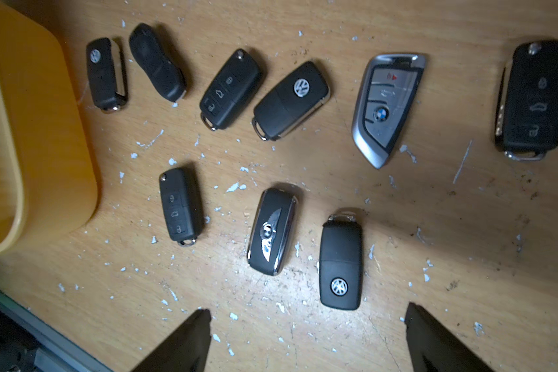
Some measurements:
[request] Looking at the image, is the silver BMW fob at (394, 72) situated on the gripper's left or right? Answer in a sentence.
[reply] For alignment with the silver BMW fob at (394, 72), the direction of travel is right.
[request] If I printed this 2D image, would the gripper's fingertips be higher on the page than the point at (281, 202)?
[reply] No.
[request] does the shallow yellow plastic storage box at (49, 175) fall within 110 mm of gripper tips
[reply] No
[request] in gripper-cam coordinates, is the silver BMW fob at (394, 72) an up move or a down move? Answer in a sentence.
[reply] To point right at the silver BMW fob at (394, 72), the image-frame shift for the gripper is up.
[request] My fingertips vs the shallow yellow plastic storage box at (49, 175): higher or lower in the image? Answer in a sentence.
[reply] The fingertips are lower in the image.
